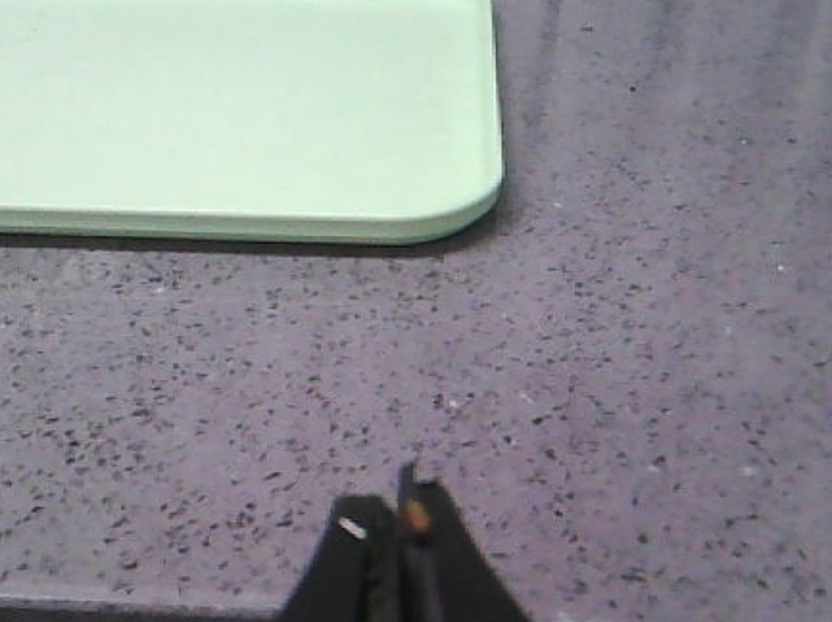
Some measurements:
Q: What distance along the pointing axis separates the jaws from the flat light-green tray @ (152, 98)?
A: 28.2cm
Q: Shift needed to aim at the flat light-green tray @ (152, 98), excluding any forward motion?
A: 9.4cm to the left, then 1.6cm up
